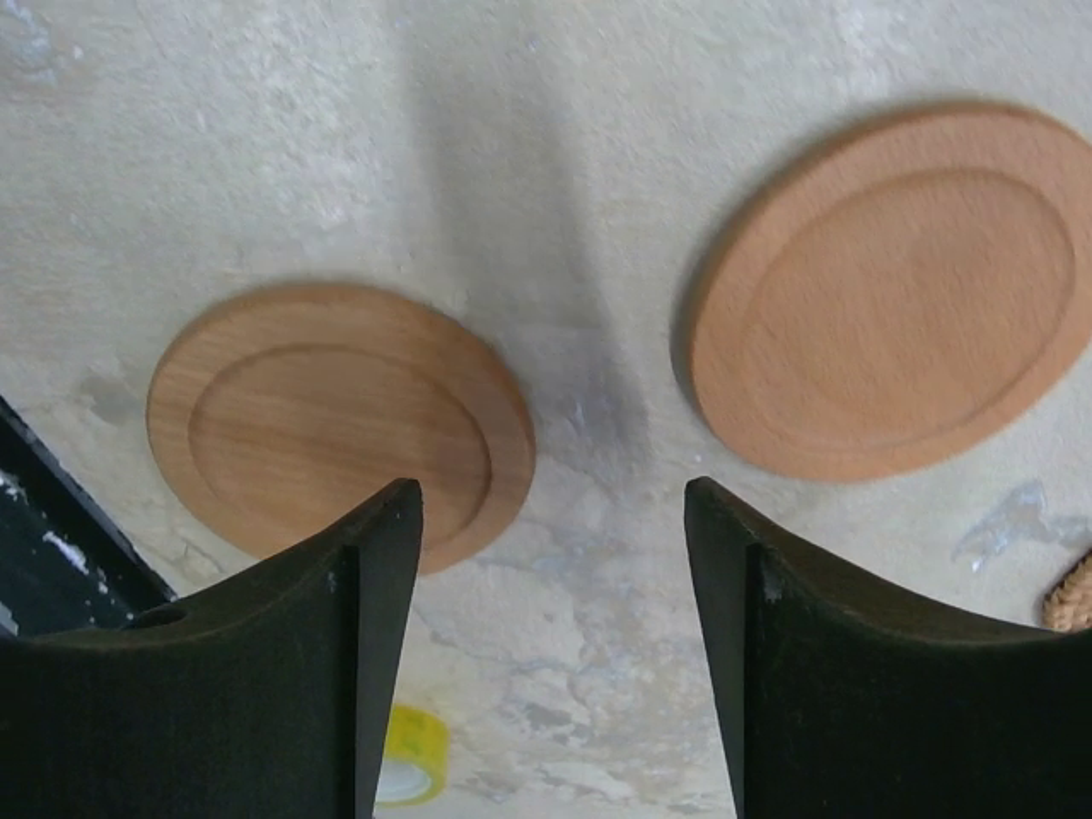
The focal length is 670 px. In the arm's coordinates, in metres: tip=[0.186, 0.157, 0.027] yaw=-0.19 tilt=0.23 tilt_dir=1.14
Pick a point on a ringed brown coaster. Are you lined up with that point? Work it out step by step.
Ringed brown coaster: pixel (301, 396)
Going straight down, the gripper lands at: (548, 432)
Offset right in the image ≈ -0.055 m
Offset up in the image ≈ 0.018 m
Image right, in the arm's axes = (cos(yaw), sin(yaw)) = (cos(-0.19), sin(-0.19)) = (0.982, -0.189)
Image up, in the arm's axes = (-sin(yaw), cos(yaw)) = (0.189, 0.982)
Move = offset right × image right + offset up × image up = -0.055 × (0.982, -0.189) + 0.018 × (0.189, 0.982) = (-0.051, 0.028) m
Goal = tip + move = (0.186, 0.157) + (-0.051, 0.028) = (0.135, 0.185) m
Distance to move = √((-0.051)² + 0.028²) = 0.058 m
Lined up (within 0.02 m)? 0.058 ≥ 0.02, so no
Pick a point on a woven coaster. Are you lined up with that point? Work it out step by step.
Woven coaster: pixel (1067, 606)
Going straight down, the gripper lands at: (548, 432)
Offset right in the image ≈ 0.164 m
Offset up in the image ≈ -0.073 m
Image right, in the arm's axes = (cos(yaw), sin(yaw)) = (cos(-0.19), sin(-0.19)) = (0.982, -0.189)
Image up, in the arm's axes = (-sin(yaw), cos(yaw)) = (0.189, 0.982)
Move = offset right × image right + offset up × image up = 0.164 × (0.982, -0.189) + (-0.073) × (0.189, 0.982) = (0.147, -0.103) m
Goal = tip + move = (0.186, 0.157) + (0.147, -0.103) = (0.333, 0.054) m
Distance to move = √(0.147² + (-0.103)²) = 0.179 m
Lined up (within 0.02 m)? 0.179 ≥ 0.02, so no
